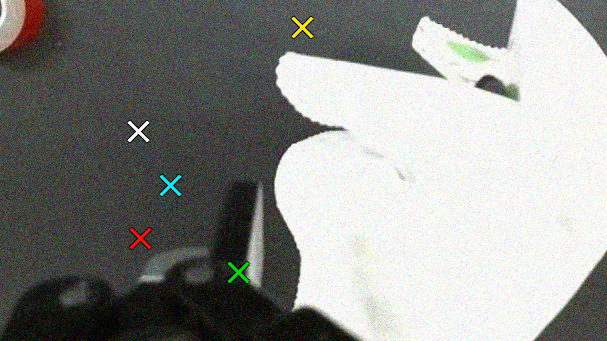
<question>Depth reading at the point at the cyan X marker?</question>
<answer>about 427mm</answer>
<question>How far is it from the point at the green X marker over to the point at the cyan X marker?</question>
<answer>about 307mm</answer>
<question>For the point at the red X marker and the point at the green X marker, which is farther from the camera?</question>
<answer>the point at the red X marker</answer>
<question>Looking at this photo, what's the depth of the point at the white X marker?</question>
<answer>about 419mm</answer>
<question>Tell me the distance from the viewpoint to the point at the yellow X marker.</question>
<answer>about 394mm</answer>
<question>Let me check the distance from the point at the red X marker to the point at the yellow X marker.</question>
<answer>about 163mm</answer>
